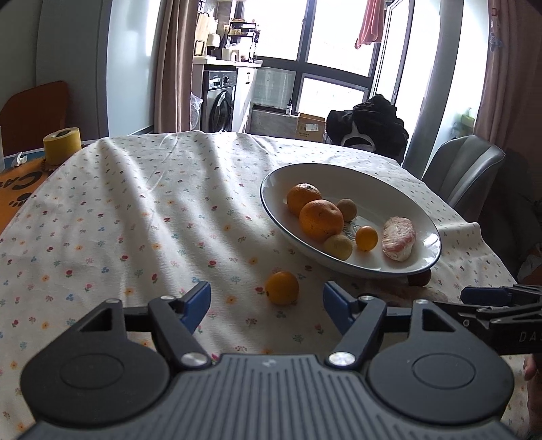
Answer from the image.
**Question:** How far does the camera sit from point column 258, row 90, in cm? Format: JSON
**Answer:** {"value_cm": 269.8}

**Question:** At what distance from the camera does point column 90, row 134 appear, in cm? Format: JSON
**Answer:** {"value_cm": 76.9}

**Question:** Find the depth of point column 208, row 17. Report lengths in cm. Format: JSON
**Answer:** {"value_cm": 122.8}

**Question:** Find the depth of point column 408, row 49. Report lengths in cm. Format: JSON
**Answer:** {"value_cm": 136.2}

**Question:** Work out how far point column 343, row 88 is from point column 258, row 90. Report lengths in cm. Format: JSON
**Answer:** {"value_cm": 100.0}

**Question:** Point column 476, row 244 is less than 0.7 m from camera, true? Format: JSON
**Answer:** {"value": true}

